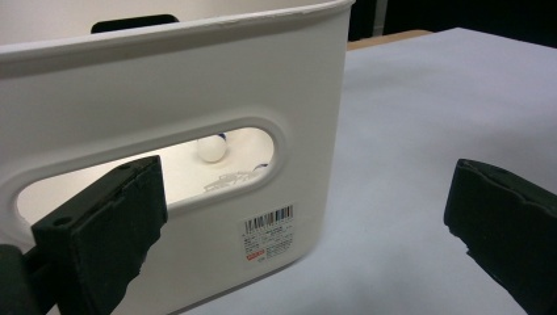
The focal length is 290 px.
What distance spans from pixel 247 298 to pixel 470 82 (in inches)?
16.21

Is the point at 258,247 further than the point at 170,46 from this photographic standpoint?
Yes

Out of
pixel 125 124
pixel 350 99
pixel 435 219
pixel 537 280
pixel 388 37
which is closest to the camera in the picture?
pixel 537 280

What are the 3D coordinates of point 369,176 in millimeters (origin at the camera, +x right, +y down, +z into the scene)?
(79, 16, 248)

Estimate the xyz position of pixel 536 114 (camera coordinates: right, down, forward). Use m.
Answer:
(0.291, -0.049, 0.319)

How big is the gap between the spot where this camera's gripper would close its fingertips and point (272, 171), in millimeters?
19

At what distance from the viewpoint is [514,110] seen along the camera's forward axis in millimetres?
328

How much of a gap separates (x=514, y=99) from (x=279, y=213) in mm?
371

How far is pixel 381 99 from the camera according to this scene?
36.2 centimetres

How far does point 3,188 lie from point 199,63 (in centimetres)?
6.9

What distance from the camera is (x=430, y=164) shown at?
25.7 cm

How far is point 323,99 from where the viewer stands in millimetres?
121

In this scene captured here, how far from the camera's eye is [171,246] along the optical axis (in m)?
0.126

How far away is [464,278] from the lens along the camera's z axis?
0.560ft

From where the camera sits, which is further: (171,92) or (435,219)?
(435,219)

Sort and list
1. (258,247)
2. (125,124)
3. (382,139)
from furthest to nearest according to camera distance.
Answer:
(382,139), (258,247), (125,124)

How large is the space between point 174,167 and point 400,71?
0.357m

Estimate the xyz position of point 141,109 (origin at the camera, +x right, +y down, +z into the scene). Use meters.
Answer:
(-0.043, -0.015, 0.088)

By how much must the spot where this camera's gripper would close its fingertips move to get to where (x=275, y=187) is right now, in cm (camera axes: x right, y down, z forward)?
(-1.1, 0.6, 2.1)

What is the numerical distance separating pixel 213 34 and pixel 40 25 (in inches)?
10.26

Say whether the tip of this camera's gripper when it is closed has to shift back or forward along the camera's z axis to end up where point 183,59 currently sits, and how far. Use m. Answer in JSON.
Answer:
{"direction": "back", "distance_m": 0.028}

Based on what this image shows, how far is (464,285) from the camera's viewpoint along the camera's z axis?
167mm

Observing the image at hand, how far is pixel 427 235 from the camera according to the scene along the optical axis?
197 mm

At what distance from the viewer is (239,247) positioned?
5.77 inches

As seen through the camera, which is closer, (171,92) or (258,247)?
(171,92)

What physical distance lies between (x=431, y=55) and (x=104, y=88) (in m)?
0.529

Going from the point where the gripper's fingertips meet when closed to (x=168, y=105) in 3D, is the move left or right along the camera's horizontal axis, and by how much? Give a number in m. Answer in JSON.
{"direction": "left", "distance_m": 0.045}
